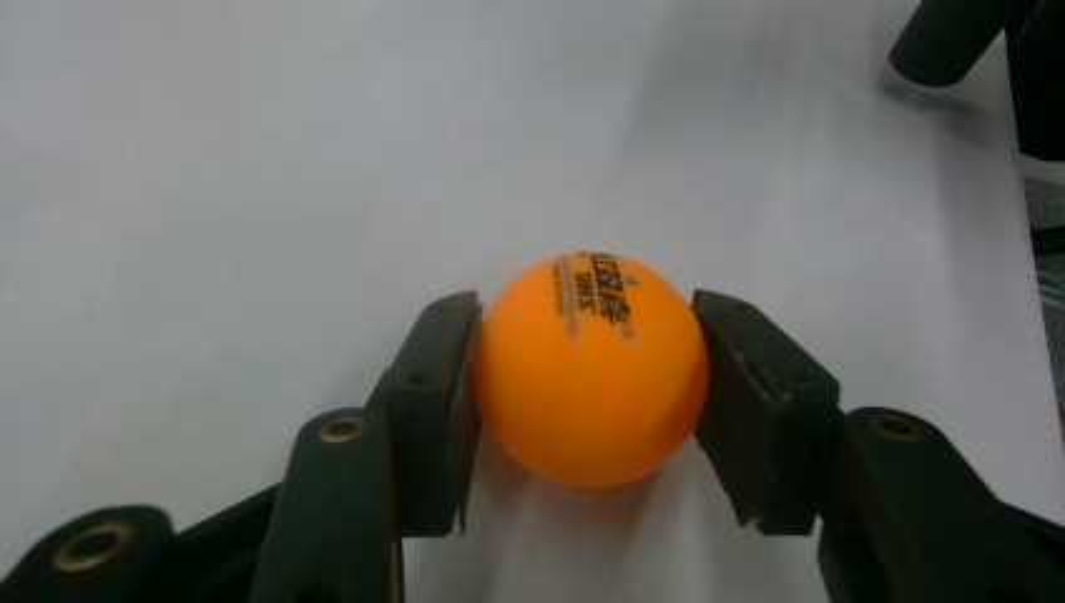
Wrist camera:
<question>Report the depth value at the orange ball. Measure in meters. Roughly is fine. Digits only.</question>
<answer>0.07</answer>
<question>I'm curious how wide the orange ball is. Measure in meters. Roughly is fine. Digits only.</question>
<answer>0.03</answer>
